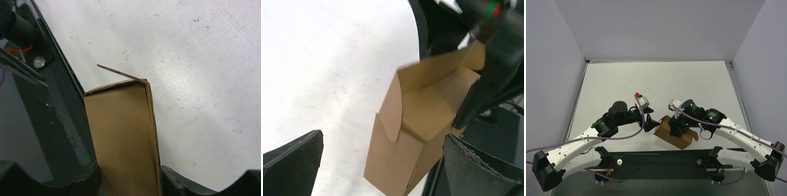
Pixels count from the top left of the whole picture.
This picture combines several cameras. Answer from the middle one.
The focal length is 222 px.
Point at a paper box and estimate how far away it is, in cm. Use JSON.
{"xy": [404, 143], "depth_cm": 19.1}
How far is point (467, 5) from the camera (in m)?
0.14
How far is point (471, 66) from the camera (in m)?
0.29
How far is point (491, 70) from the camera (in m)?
0.16
